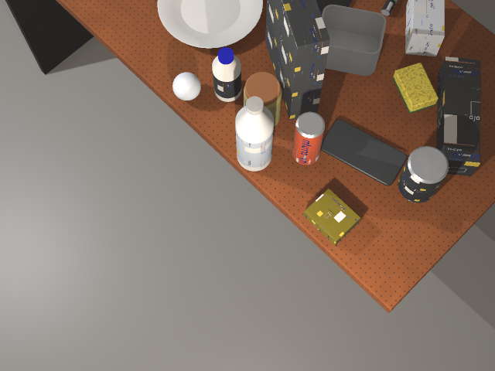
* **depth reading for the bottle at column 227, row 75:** 1.46 meters
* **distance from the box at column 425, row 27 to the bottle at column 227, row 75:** 0.41 meters
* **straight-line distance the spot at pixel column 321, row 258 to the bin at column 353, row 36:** 0.78 meters
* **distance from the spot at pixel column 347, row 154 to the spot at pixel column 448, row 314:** 0.83 meters
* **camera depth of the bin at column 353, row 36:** 1.60 meters
